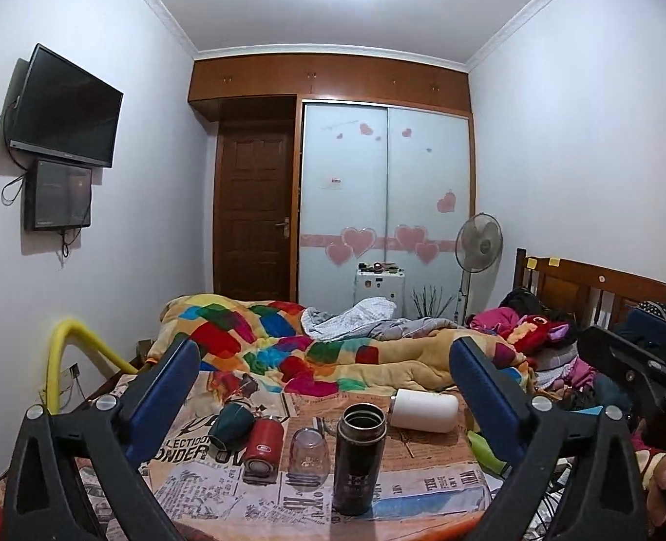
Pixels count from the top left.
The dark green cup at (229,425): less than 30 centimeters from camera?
No.

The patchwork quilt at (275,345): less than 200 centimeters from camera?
Yes.

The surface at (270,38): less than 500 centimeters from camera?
Yes.

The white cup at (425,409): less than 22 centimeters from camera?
No.

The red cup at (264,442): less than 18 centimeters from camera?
No.

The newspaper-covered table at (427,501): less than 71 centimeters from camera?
Yes.

